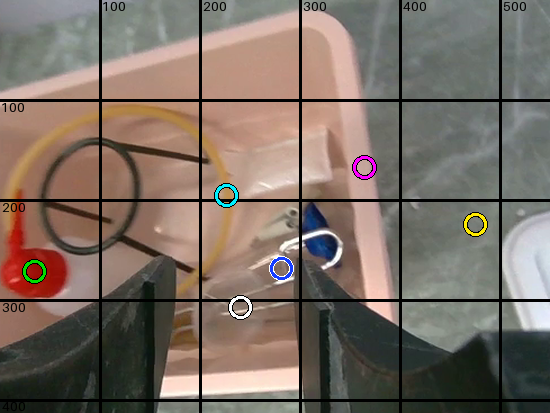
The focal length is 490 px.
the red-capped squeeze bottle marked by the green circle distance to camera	0.310 metres
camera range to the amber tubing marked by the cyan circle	0.400 metres
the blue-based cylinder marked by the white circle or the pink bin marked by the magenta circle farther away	The blue-based cylinder
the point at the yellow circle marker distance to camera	0.380 metres
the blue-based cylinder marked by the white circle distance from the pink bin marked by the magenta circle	0.170 metres
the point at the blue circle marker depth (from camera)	0.397 metres
